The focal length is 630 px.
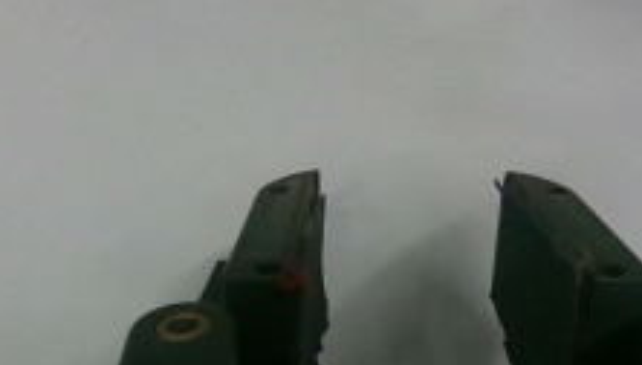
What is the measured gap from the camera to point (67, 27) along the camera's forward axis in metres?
0.17

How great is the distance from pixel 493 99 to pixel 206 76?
0.07 metres

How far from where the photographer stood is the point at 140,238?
13.0cm

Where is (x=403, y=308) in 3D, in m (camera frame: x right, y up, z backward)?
(0.016, -0.024, -0.118)

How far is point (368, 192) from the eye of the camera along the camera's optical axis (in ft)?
0.44

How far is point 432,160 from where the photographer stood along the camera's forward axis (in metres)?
0.14

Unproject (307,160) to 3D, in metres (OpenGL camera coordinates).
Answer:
(-0.003, 0.005, -0.139)

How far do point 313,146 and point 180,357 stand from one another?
0.08 meters

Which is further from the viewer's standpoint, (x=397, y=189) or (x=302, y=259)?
(x=397, y=189)

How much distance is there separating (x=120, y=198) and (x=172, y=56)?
42 millimetres

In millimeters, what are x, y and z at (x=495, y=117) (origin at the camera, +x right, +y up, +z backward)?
(40, 15, -142)

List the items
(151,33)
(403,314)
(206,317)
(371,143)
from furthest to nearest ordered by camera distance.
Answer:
(151,33) > (371,143) > (403,314) > (206,317)

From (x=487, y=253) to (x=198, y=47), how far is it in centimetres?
8.8

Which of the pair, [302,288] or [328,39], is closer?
[302,288]

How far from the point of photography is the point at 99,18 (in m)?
0.17

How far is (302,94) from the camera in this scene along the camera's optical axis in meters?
0.15

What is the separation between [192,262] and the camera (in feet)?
0.41

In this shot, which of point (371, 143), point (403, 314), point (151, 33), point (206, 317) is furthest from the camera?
point (151, 33)

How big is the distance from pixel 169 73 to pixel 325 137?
44mm

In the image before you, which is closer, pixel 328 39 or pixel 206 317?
pixel 206 317

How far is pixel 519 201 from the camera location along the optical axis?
90 millimetres

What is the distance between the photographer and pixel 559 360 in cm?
7.4

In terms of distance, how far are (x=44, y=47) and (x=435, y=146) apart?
10.2 centimetres
